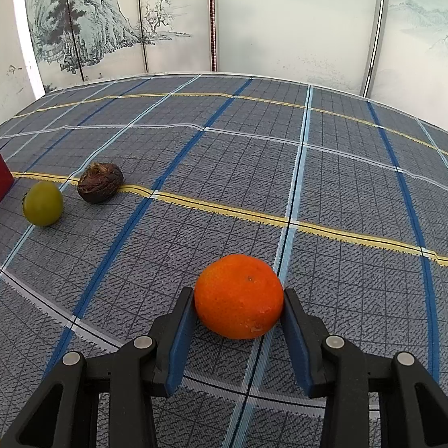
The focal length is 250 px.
**Question:** Seen from the reverse side of a transparent slide of this photo, which side of the green fruit located at (43, 201) is the orange located at (237, 292) on: right or left?
**Answer:** Left

**Question:** If x-coordinates increased from the right edge toward the left edge, would the green fruit located at (43, 201) have a higher x-coordinate than the orange located at (237, 292)?
**Answer:** Yes

**Question:** Would the dark brown fruit located at (101, 179) have a smaller row number than the orange located at (237, 292) in an image array where row 0 is the top?
**Answer:** Yes

